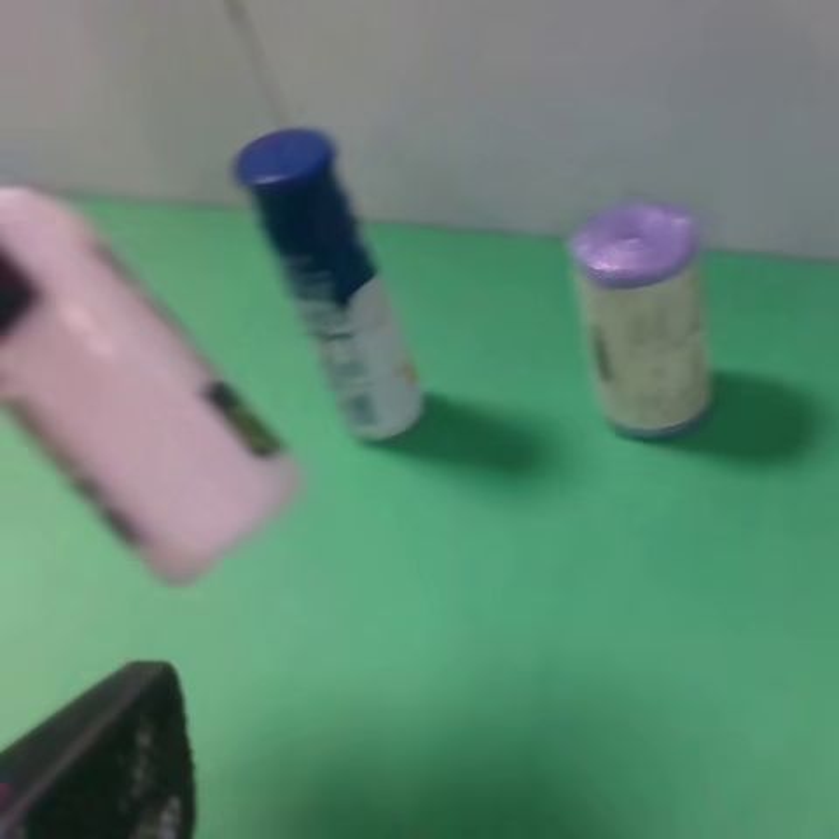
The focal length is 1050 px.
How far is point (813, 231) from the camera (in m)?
0.633
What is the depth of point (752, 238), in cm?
65.0
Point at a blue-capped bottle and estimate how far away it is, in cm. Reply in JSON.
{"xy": [324, 282], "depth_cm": 49.5}
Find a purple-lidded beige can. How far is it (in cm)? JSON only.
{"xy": [642, 315], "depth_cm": 49.2}
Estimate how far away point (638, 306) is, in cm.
48.9
